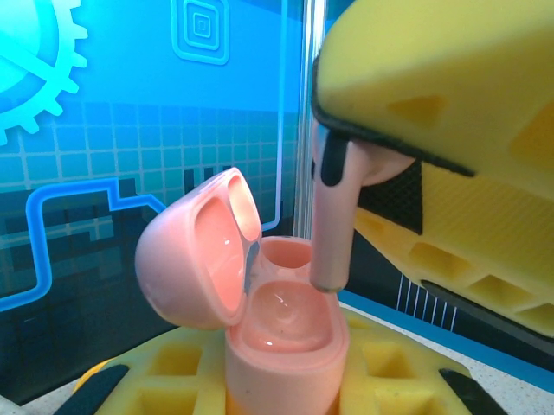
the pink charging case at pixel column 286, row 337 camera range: 0.060 meters
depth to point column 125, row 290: 0.543 meters
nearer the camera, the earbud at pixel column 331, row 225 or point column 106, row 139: the earbud at pixel column 331, row 225
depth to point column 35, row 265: 0.443 meters
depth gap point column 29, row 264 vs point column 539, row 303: 0.378 meters
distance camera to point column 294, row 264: 0.097 meters
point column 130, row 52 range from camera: 0.483 meters
